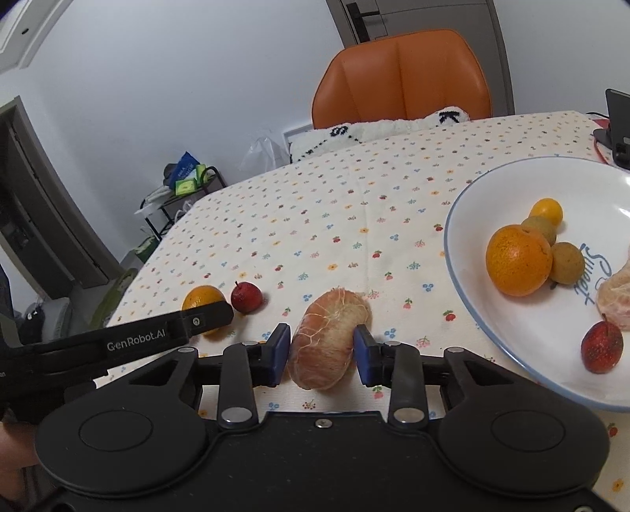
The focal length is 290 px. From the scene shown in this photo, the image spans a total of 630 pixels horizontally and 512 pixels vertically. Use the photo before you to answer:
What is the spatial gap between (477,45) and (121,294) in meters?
3.024

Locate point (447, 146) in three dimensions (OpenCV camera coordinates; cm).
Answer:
(15.7, -14.5, 33.2)

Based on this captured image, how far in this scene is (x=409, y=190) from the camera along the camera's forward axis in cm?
28.3

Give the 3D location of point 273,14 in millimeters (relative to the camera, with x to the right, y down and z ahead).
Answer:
(-268, -1300, 1134)

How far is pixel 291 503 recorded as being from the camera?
1.35 inches

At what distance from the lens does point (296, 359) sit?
128 mm

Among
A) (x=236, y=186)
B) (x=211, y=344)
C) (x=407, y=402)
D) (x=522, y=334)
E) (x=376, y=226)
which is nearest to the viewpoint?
(x=407, y=402)

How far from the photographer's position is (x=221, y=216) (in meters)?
0.404

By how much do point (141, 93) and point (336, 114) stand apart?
1.586 metres

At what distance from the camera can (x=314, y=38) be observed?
4.016 ft

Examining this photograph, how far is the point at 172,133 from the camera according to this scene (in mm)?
1626

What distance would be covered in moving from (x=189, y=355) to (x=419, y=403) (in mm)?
71

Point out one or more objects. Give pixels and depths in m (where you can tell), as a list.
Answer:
- peeled segment (328, 338): 0.131 m
- wide white plate (492, 327): 0.110 m
- red speckled fruit (601, 352)

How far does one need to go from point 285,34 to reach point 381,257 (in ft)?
5.167

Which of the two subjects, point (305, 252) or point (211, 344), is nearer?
point (211, 344)

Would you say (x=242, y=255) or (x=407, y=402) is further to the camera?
(x=242, y=255)

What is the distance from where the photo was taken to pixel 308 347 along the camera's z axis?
0.422ft

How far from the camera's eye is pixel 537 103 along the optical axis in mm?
1003
